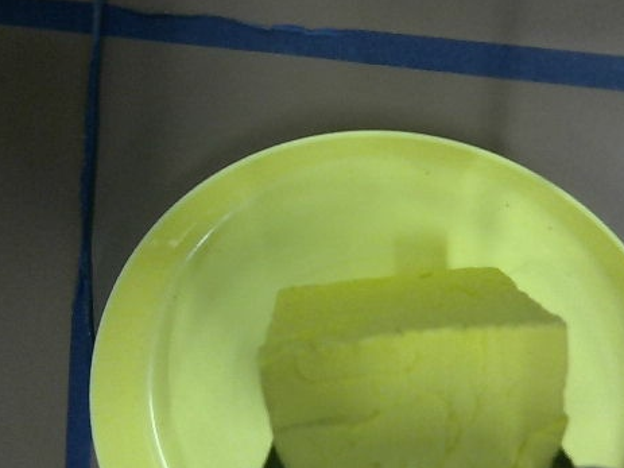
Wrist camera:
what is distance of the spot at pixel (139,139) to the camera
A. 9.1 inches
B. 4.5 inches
A. 9.1 inches

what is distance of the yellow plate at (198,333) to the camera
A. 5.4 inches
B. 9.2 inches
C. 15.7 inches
B. 9.2 inches

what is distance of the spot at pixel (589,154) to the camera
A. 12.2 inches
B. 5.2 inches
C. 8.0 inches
C. 8.0 inches

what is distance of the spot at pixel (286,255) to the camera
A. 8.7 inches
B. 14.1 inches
A. 8.7 inches

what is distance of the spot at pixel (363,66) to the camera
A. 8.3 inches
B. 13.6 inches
A. 8.3 inches

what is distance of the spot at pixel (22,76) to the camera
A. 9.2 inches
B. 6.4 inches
A. 9.2 inches

